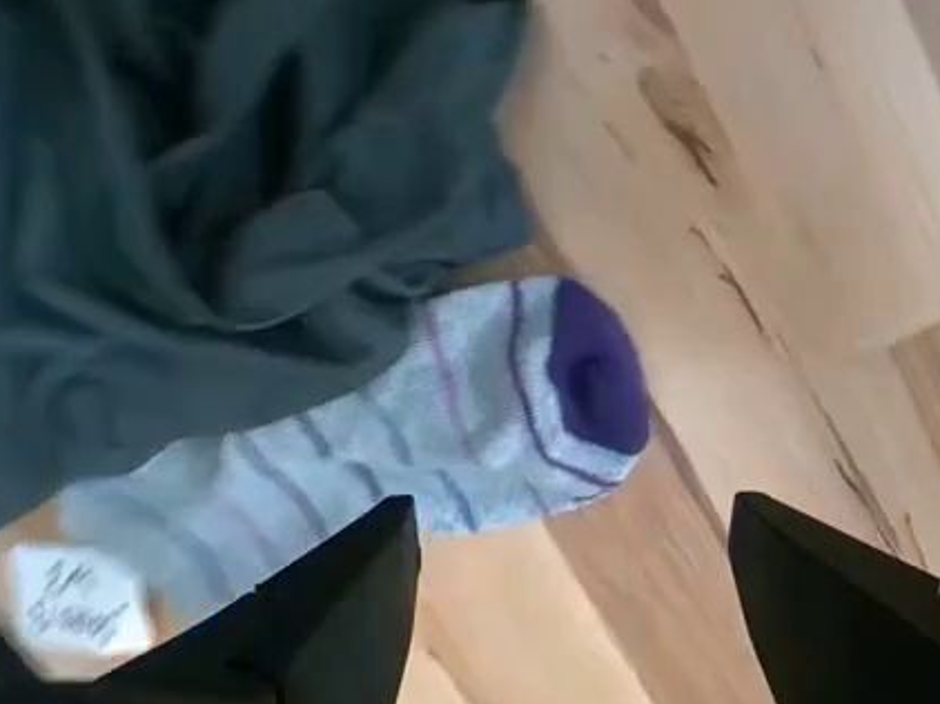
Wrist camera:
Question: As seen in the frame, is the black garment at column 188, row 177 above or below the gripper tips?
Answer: Above.

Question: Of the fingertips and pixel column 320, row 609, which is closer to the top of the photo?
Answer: The fingertips.

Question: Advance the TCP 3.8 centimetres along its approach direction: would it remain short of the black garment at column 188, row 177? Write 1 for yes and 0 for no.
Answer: 1

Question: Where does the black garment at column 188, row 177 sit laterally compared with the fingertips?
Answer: 7.7 centimetres left.

